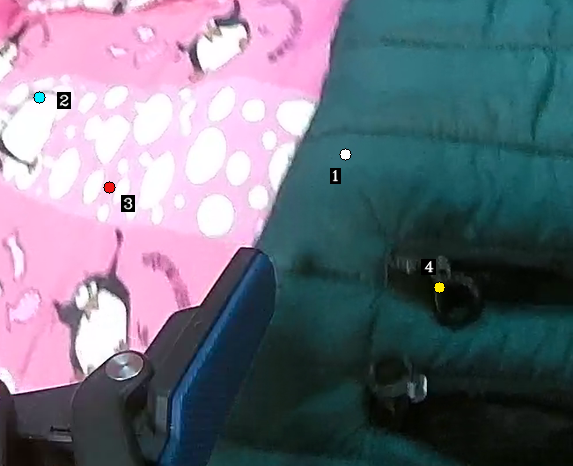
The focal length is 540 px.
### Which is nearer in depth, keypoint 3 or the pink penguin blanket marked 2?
Keypoint 3

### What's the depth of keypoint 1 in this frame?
0.172 m

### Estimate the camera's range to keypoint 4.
0.143 m

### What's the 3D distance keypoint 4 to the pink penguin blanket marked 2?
0.233 m

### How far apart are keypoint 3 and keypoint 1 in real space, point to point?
0.110 m

